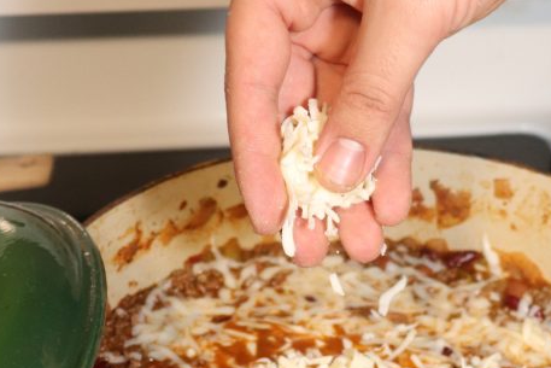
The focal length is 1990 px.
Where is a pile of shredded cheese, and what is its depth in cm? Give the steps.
Position in the image: (306, 180)
Endpoints: (299, 105), (328, 238)
Apparent size = sqrt((328 - 299)**2 + (238 - 105)**2) = 136 px
Real size ~ 6.3 cm
Distance = focal length * real size / apparent size = 1990 * 6.3 / 136 = 92.2 cm
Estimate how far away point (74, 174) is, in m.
1.19
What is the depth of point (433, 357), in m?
1.00
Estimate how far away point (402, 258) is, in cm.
111.3
